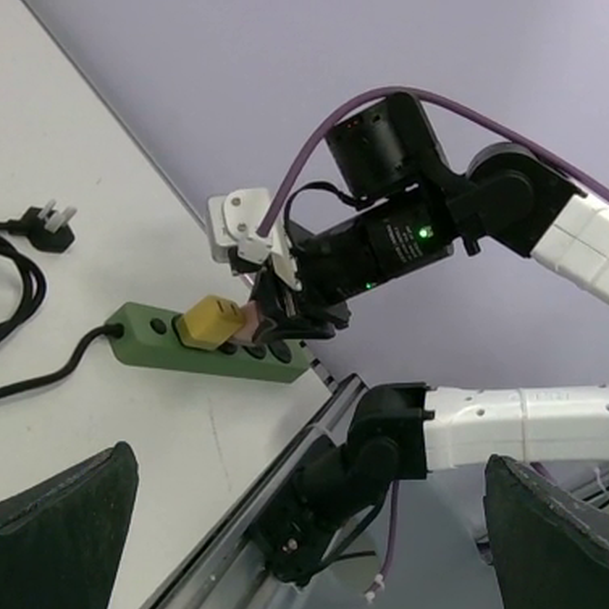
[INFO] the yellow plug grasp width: 0.040 metres
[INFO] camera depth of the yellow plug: 0.535 metres
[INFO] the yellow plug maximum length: 0.056 metres
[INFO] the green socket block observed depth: 0.520 metres
